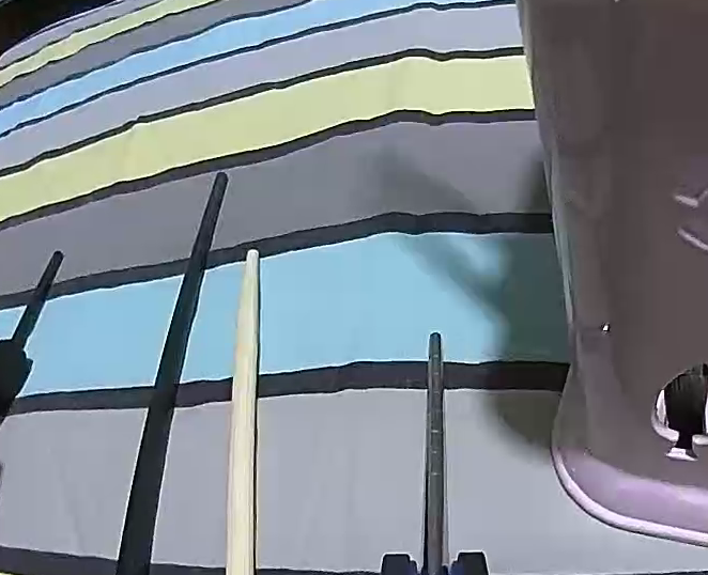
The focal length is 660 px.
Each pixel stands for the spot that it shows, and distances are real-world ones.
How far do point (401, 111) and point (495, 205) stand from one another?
66 mm

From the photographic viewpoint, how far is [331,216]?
0.668 ft

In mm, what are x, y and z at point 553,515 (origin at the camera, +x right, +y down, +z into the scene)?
(39, 45, 121)

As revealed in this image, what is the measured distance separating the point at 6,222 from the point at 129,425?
0.561 feet

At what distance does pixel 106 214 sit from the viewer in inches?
10.01

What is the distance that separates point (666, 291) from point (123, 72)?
0.366 metres

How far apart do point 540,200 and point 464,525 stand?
9.9 centimetres

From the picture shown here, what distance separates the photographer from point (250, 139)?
254mm

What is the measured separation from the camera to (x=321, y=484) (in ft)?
0.465

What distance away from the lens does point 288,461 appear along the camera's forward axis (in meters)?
0.148

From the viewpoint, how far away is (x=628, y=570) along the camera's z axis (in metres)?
0.108

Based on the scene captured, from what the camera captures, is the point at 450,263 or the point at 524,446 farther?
the point at 450,263

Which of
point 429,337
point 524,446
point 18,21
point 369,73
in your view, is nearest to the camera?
point 524,446

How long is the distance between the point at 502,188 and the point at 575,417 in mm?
86

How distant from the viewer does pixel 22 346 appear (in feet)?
0.712

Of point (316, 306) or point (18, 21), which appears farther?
point (18, 21)

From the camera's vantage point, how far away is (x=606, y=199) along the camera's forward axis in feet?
0.230

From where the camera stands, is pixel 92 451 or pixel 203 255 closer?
pixel 92 451

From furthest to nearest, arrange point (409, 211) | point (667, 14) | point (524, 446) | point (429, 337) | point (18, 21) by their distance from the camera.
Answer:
point (18, 21), point (409, 211), point (429, 337), point (524, 446), point (667, 14)

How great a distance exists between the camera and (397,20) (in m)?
0.293

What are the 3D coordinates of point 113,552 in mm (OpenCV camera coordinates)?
(-61, 63, 147)

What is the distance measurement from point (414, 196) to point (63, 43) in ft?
1.382

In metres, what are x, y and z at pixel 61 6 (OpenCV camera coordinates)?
(-0.656, -0.651, 1.282)
